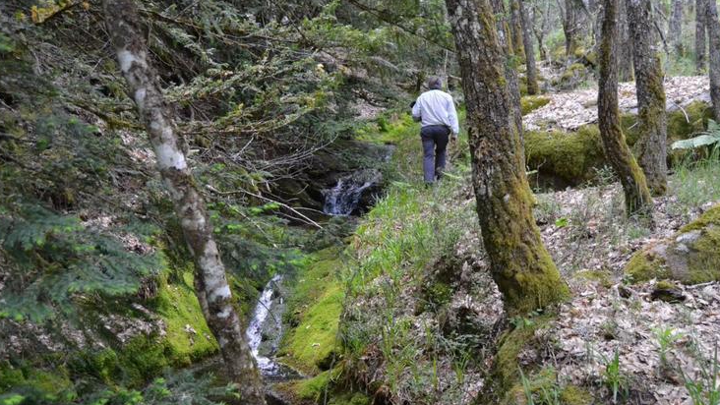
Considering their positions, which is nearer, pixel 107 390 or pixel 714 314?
pixel 107 390

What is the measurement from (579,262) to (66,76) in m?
5.10

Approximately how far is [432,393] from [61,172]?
11.8 feet

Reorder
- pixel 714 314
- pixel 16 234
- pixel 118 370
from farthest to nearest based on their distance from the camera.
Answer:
1. pixel 118 370
2. pixel 714 314
3. pixel 16 234

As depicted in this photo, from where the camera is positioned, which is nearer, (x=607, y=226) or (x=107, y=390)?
(x=107, y=390)

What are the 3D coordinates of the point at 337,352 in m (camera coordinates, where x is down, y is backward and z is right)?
(1.81, -6.54, -0.27)

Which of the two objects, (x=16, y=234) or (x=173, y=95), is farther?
(x=173, y=95)

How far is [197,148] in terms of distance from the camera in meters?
5.20

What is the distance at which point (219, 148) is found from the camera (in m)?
6.82

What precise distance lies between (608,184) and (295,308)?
16.9ft

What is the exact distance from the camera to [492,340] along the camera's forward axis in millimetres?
5027

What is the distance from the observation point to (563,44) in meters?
26.6

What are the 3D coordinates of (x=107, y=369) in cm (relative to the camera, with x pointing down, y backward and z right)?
(185, -593, -280)

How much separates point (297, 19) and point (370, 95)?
5.13m

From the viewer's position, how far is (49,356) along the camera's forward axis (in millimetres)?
3543

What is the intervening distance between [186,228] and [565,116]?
9.19 metres

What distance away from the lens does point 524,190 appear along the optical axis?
4601mm

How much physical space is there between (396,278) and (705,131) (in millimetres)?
6009

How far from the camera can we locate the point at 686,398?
3.57 metres

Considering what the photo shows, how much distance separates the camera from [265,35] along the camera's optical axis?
534 centimetres

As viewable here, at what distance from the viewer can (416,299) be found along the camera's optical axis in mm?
6231

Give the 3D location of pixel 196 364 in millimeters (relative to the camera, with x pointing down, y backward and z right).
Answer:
(2125, -7053, -2151)

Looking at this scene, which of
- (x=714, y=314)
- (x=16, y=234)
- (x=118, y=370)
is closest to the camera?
(x=16, y=234)
